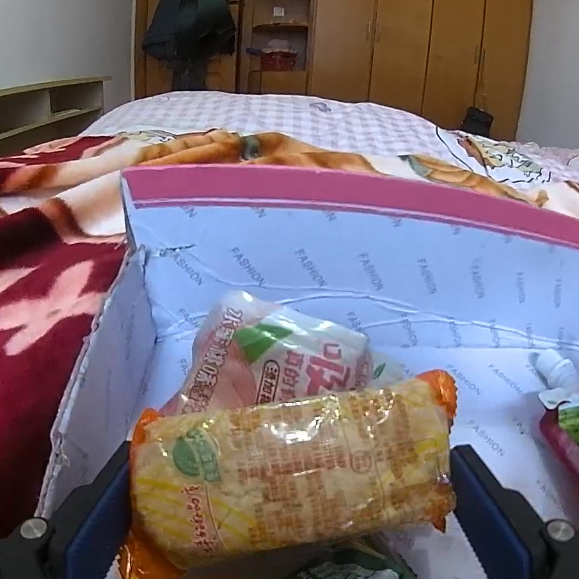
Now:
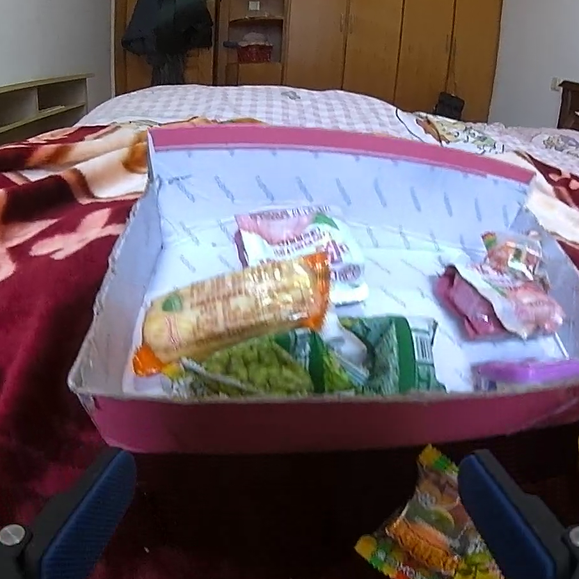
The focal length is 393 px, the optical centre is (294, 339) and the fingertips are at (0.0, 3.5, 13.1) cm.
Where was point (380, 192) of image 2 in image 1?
[479, 277]
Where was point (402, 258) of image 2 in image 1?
[490, 362]
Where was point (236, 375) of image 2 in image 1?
out of view
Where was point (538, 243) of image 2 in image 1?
out of view
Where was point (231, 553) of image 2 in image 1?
out of view
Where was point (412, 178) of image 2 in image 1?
[526, 260]
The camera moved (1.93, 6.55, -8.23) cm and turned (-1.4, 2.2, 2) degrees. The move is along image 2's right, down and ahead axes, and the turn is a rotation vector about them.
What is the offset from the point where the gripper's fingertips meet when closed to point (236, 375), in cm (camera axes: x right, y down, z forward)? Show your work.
Same point in image 1: out of view, so can't triangulate
Estimated depth ≈ 15.5 cm
Right of the camera = (x − centre x) × depth ÷ focal length = (236 − 294) × 15.5 ÷ 393 = -2.3 cm
Down from the camera = (y − centre y) × depth ÷ focal length = (375 − 339) × 15.5 ÷ 393 = 1.4 cm
From the fingertips = (right, down, depth) − fingertips = (-2.3, 1.4, 15.5) − (0.0, 3.5, 13.1) = (-2.3, -2.1, 2.4) cm
Between the fingers? no
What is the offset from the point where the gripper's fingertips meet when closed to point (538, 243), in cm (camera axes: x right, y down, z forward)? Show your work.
Same point in image 1: out of view, so can't triangulate
Estimated depth ≈ 22.2 cm
Right of the camera ≈ 16.5 cm
Down from the camera ≈ -6.5 cm
From the fingertips = (right, down, depth) − fingertips = (16.5, -6.5, 22.2) − (0.0, 3.5, 13.1) = (16.5, -10.0, 9.1) cm
Between the fingers? no
